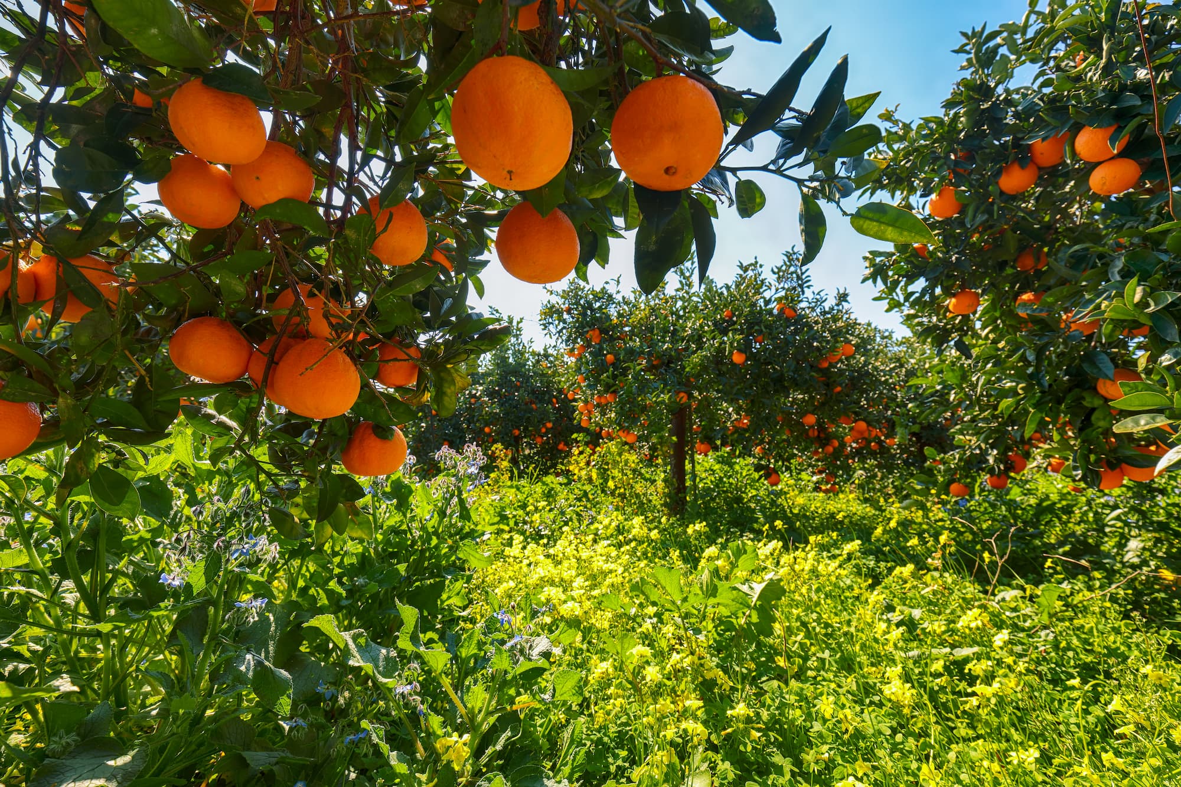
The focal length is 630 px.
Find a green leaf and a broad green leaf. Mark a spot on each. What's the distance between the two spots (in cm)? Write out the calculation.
Green leaf: at (779, 94), depth ≈ 44.1 cm
Broad green leaf: at (890, 224), depth ≈ 52.2 cm
Offset in the image plane ≈ 13.6 cm
Depth offset = 52.2 - 44.1 = 8.1 cm
Distance = sqrt(offset in the image plane^2 + depth offset^2) = sqrt(13.6^2 + 8.1^2) = 15.8 cm
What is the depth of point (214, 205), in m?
0.571
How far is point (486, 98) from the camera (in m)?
0.438
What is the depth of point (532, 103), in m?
0.437
